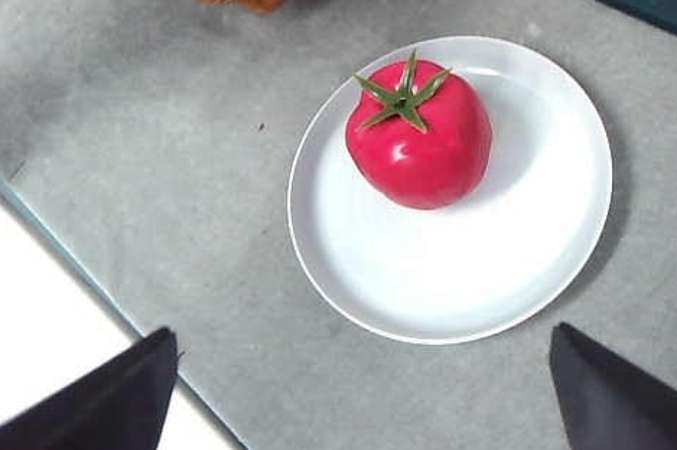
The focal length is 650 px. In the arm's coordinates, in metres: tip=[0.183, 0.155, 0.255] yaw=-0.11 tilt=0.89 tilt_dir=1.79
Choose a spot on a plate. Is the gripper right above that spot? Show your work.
Plate: pixel (453, 274)
Spot straight below the gripper: (537, 449)
Error right in the image ≈ -0.034 m
Error up in the image ≈ 0.090 m
Image right, in the arm's axes = (cos(yaw), sin(yaw)) = (cos(-0.11), sin(-0.11)) = (0.994, -0.110)
Image up, in the arm's axes = (-sin(yaw), cos(yaw)) = (0.110, 0.994)
Move = error right · image right + error up · image up = -0.034 · (0.994, -0.110) + 0.090 · (0.110, 0.994) = (-0.024, 0.093) m
Target = tip + move = (0.183, 0.155) + (-0.024, 0.093) = (0.159, 0.248) m
Length of the move = √((-0.024)² + 0.093²) = 0.096 m
Lined up (within 0.02 m)? 0.096 ≥ 0.02, so no
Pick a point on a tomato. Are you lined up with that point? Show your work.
Tomato: pixel (417, 127)
Spot straight below the gripper: (537, 449)
Error right in the image ≈ -0.032 m
Error up in the image ≈ 0.142 m
Image right, in the arm's axes = (cos(yaw), sin(yaw)) = (cos(-0.11), sin(-0.11)) = (0.994, -0.110)
Image up, in the arm's axes = (-sin(yaw), cos(yaw)) = (0.110, 0.994)
Move = error right · image right + error up · image up = -0.032 · (0.994, -0.110) + 0.142 · (0.110, 0.994) = (-0.016, 0.145) m
Target = tip + move = (0.183, 0.155) + (-0.016, 0.145) = (0.167, 0.300) m
Length of the move = √((-0.016)² + 0.145²) = 0.146 m
Lined up (within 0.02 m)? 0.146 ≥ 0.02, so no
